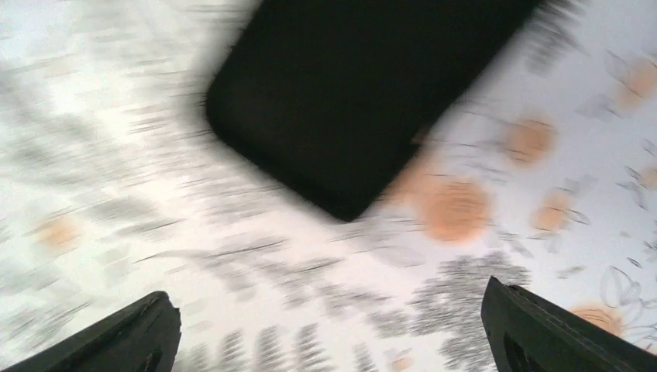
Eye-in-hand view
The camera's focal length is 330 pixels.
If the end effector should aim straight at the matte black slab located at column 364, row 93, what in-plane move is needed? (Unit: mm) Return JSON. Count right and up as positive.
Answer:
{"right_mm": 9, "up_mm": 51}
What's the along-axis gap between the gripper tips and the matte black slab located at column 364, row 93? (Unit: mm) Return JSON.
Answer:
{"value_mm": 51}
